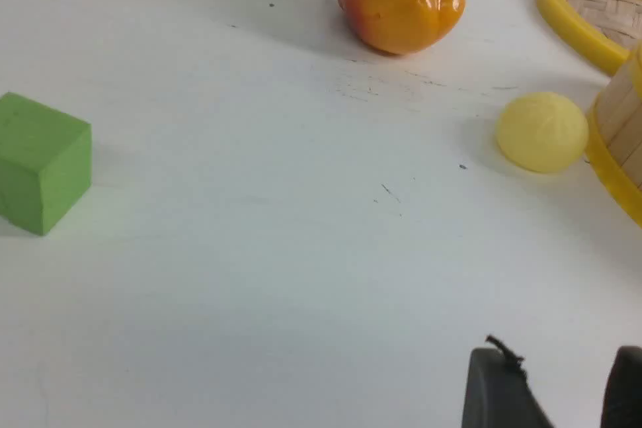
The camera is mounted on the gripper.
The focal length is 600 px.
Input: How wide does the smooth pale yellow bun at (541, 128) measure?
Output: 5.3 cm.
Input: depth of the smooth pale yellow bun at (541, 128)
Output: 34.6 cm.
